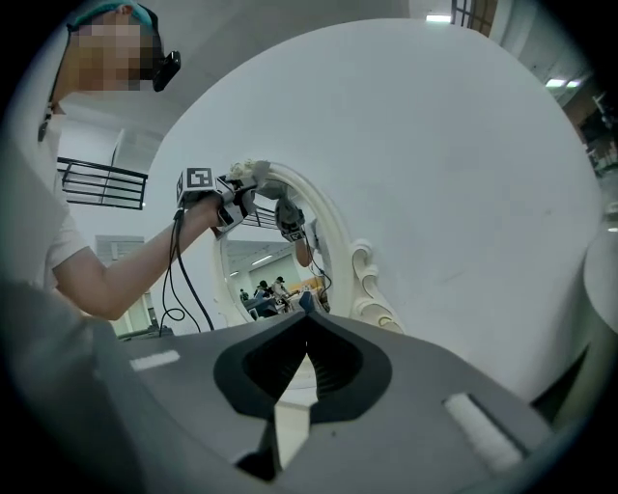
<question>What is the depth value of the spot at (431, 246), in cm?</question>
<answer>Estimated at 28 cm.</answer>
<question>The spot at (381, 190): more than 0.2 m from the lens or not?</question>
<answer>Yep.</answer>
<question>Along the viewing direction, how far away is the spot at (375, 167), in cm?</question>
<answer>Estimated at 33 cm.</answer>
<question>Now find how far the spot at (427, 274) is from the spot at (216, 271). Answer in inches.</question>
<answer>They're about 28 in apart.</answer>
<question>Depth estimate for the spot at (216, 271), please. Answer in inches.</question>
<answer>21 in or so.</answer>
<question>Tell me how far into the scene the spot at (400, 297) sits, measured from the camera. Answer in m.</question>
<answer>Depth: 0.31 m.</answer>
